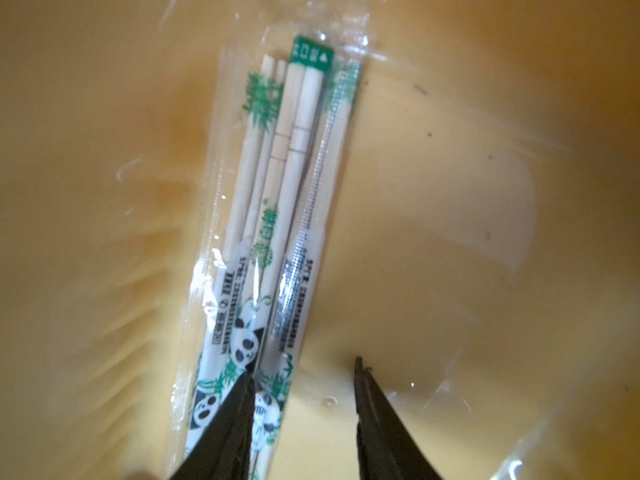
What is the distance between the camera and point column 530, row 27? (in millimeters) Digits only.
69
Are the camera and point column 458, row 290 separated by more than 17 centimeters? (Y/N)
N
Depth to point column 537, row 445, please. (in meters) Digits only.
0.10
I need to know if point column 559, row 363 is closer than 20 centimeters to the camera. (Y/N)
Y
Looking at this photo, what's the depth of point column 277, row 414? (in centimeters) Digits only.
10
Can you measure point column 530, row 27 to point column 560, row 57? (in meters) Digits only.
0.01
